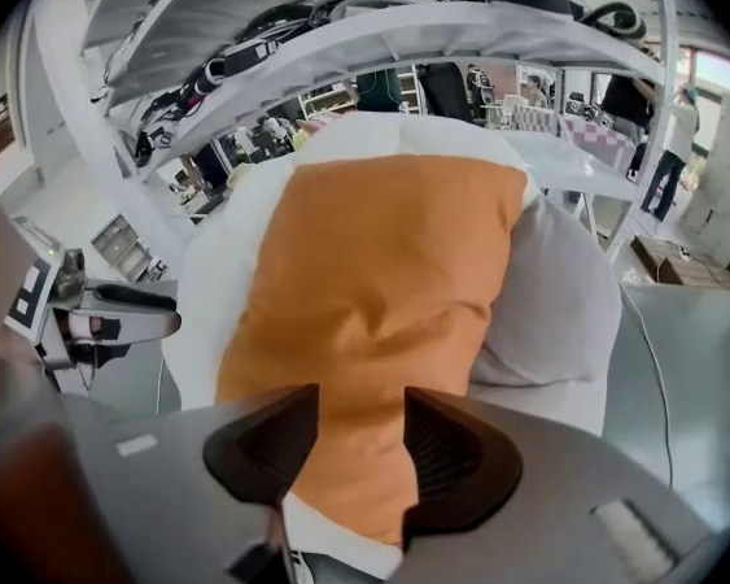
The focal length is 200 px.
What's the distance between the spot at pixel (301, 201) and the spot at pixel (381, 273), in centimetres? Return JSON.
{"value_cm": 17.4}

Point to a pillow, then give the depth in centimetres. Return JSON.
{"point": [384, 277], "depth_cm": 19.3}

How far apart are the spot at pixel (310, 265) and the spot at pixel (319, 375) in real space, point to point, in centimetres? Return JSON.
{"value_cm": 12.8}

